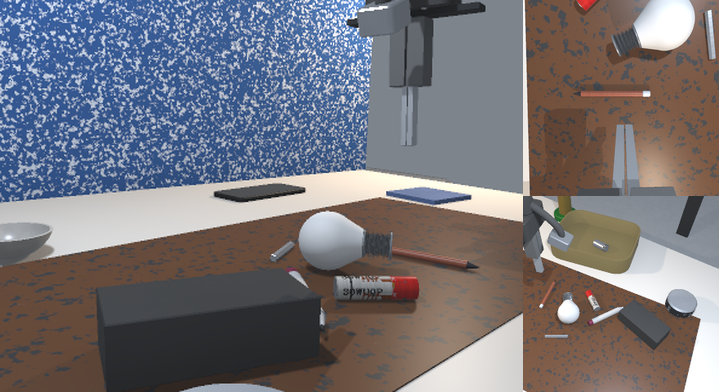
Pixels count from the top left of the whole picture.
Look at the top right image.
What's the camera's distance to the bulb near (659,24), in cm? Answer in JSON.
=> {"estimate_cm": 15}
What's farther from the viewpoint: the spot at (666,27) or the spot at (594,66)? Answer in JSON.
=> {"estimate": "spot at (594,66)"}
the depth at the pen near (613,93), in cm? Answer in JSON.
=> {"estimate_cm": 22}
